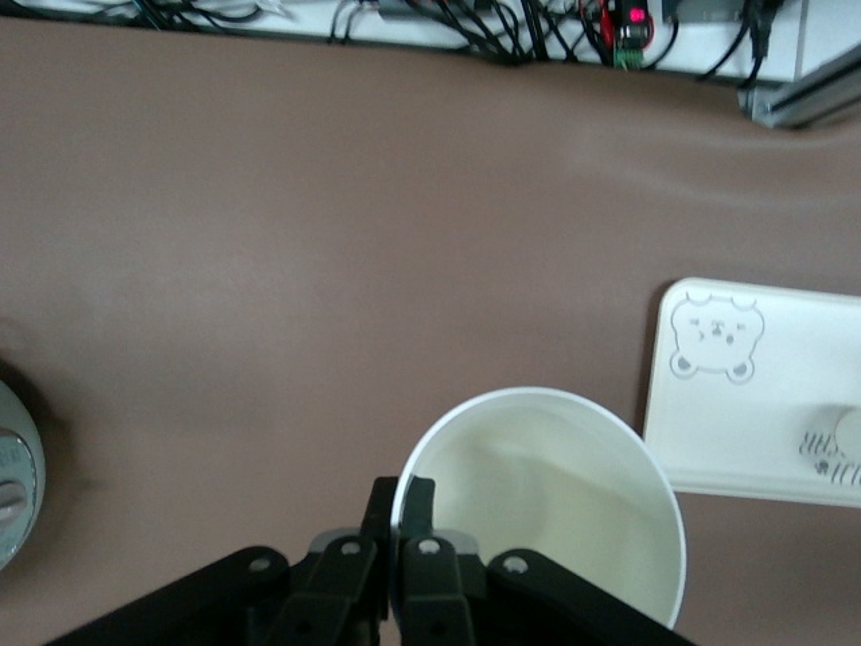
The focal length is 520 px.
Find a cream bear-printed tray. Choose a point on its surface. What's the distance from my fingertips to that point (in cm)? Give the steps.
Where the fingertips would meet: at (402, 526), depth ≈ 16.4 cm
Cream bear-printed tray: at (755, 411), depth ≈ 55.2 cm
Forward = object depth − fingertip depth = 55.2 − 16.4 = 38.8 cm
Right of the fingertips ≈ 35.2 cm
Down from the fingertips ≈ 2.6 cm
Distance = √(forward² + right² + down²) = √(38.8² + 35.2² + 2.6²) = 52.5 cm
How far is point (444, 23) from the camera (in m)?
0.53
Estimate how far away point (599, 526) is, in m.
0.18
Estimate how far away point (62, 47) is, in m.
0.50
